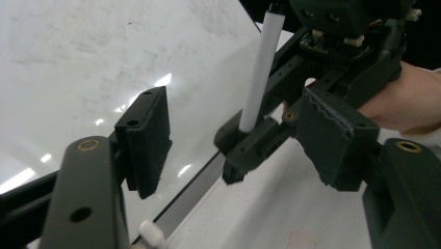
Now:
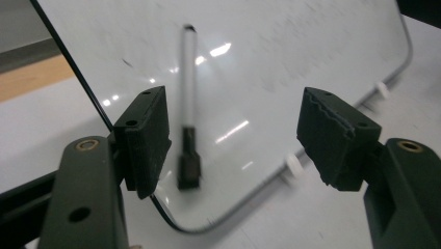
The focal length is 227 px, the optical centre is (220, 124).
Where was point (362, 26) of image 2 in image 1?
[223, 59]
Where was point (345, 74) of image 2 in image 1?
[210, 111]
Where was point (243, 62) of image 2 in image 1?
[61, 134]
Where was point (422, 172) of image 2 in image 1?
on the gripper
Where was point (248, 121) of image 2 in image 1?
hidden
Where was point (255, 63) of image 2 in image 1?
[79, 131]
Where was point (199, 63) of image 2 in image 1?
out of view
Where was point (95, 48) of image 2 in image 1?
out of view
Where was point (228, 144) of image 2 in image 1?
hidden
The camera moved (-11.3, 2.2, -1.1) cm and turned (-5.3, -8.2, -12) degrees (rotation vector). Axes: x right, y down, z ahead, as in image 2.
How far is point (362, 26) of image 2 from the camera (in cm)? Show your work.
Match in image 1: (223, 59)
Lens distortion: small
Without the rotation = (223, 59) rotated by (5.3, 8.2, 12) degrees = (273, 40)
Disparity in x = 273 − 362 = -89 px
Pixels from centre = 273 − 220 = 53 px
Depth = (focal length × move right − pixels from centre × move ahead) ÷ disparity = (227 × (-11.3) − 53 × (-1.1)) ÷ (-89) = (-2565.1 − (-58.3)) ÷ (-89) = -2506.8 ÷ (-89) = 28.2 cm
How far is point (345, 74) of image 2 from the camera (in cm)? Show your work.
Match in image 1: (210, 111)
Lens distortion: small
Without the rotation = (210, 111) rotated by (5.3, 8.2, 12) degrees = (248, 91)
Disparity in x = 248 − 345 = -97 px
Pixels from centre = 248 − 220 = 28 px
Depth = (focal length × move right − pixels from centre × move ahead) ÷ disparity = (227 × (-11.3) − 28 × (-1.1)) ÷ (-97) = (-2565.1 − (-30.8)) ÷ (-97) = -2534.3 ÷ (-97) = 26.1 cm
